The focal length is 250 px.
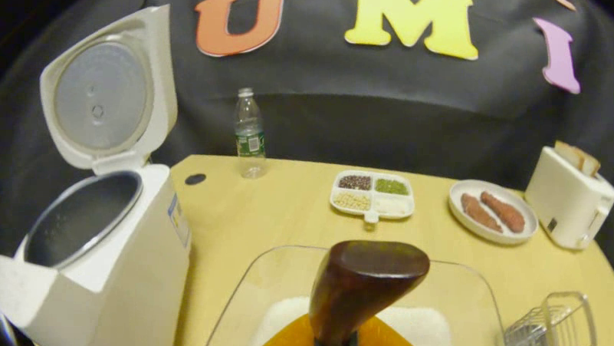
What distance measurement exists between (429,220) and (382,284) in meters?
0.383

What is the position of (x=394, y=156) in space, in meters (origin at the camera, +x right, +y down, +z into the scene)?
(0.234, -0.058, 0.640)

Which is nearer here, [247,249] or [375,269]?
[375,269]

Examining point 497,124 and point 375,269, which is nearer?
point 375,269

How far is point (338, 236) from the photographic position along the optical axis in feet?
1.184

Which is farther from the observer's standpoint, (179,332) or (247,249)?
(247,249)

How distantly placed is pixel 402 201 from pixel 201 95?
2.193 ft

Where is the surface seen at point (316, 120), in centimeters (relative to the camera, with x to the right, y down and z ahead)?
(2.2, -16.3, 66.1)

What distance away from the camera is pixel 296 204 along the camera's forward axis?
0.453m

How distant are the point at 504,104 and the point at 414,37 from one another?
32.2cm

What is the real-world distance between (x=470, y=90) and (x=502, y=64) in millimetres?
164

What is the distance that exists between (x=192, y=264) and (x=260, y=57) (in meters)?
0.610

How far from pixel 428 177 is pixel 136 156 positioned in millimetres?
586

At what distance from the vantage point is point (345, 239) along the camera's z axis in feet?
1.160

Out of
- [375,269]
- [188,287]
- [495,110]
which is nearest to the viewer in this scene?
[375,269]

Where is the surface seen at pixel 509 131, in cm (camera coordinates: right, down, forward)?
(56.0, -17.0, 51.8)

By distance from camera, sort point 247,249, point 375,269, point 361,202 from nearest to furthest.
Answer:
1. point 375,269
2. point 247,249
3. point 361,202

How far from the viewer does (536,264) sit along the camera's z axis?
0.246 meters

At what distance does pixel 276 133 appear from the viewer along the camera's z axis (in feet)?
2.291

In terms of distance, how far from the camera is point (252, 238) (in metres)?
0.366

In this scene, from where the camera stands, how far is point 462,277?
10.14 inches

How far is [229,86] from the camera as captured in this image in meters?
0.673

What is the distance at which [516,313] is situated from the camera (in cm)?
17.7
